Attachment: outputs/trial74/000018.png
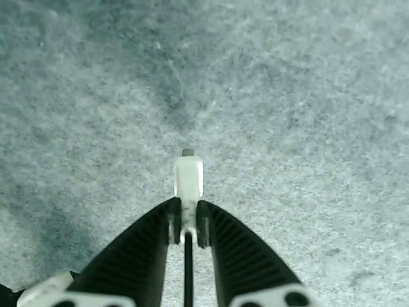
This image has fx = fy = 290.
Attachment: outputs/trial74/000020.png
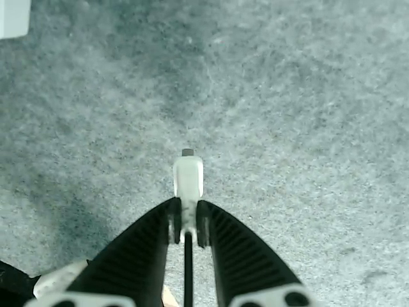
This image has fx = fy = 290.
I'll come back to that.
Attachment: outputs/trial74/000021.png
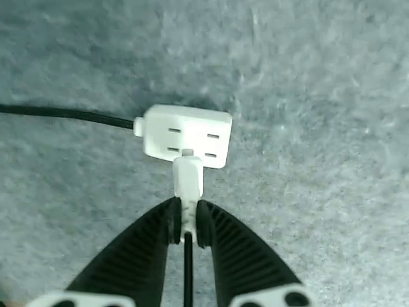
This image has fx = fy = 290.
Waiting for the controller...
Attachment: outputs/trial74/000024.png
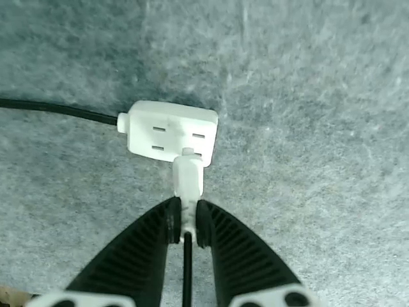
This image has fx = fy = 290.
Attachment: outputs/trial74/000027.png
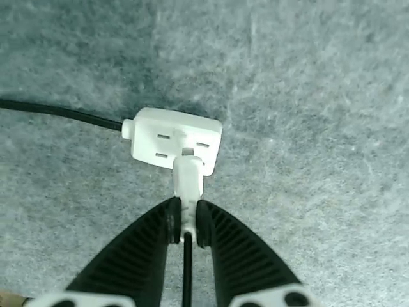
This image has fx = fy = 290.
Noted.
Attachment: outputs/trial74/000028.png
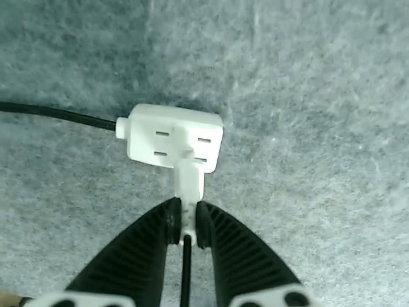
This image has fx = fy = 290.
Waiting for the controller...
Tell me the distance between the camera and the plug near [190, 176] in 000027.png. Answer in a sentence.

The z-distance from the camera to the plug near [190, 176] in 000027.png is 13.4 centimetres.

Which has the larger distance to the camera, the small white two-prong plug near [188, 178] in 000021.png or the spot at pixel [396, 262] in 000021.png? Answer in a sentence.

Out of the small white two-prong plug near [188, 178] in 000021.png and the spot at pixel [396, 262] in 000021.png, the one further from the camera is the spot at pixel [396, 262] in 000021.png.

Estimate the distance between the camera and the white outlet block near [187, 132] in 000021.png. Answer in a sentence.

The distance from the camera to the white outlet block near [187, 132] in 000021.png is 16.3 centimetres.

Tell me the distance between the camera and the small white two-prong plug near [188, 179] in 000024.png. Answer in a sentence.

The photo places the small white two-prong plug near [188, 179] in 000024.png at a depth of 13.3 centimetres.

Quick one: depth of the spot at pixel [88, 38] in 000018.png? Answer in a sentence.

Looking through the camera, the spot at pixel [88, 38] in 000018.png is about 15.5 centimetres away.

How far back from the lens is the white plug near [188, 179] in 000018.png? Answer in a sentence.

The estimated depth of the white plug near [188, 179] in 000018.png from the camera is 13.3 centimetres.

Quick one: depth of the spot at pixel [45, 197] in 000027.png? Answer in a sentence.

Measured from the camera, the spot at pixel [45, 197] in 000027.png is 19.6 centimetres away.

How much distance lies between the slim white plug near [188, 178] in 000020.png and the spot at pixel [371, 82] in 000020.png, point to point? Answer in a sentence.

distance from the slim white plug near [188, 178] in 000020.png to the spot at pixel [371, 82] in 000020.png is roughly 11.6 centimetres

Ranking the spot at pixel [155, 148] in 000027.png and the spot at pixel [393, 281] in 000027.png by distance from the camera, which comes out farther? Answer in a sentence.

Comparing how far the spot at pixel [155, 148] in 000027.png and the spot at pixel [393, 281] in 000027.png are from the camera, the farther is the spot at pixel [393, 281] in 000027.png.

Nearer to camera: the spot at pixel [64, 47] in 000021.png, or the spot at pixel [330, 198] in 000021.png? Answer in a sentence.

From the camera's viewpoint, the closer of the spot at pixel [64, 47] in 000021.png and the spot at pixel [330, 198] in 000021.png is the spot at pixel [64, 47] in 000021.png.

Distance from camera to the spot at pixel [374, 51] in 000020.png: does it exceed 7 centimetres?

yes

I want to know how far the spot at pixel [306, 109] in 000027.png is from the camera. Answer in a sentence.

The estimated depth of the spot at pixel [306, 109] in 000027.png from the camera is 16.8 centimetres.

